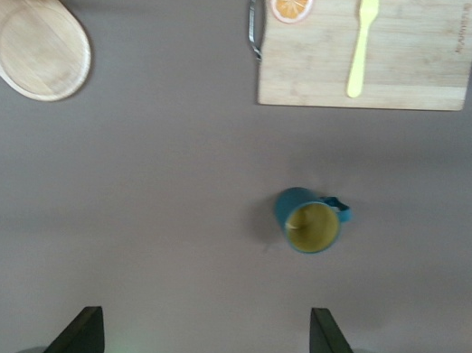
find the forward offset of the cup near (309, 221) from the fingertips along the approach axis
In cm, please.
About 41.5 cm.
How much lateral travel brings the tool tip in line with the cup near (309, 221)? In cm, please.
14.3 cm right.
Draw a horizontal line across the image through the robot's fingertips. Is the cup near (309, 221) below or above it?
Above.
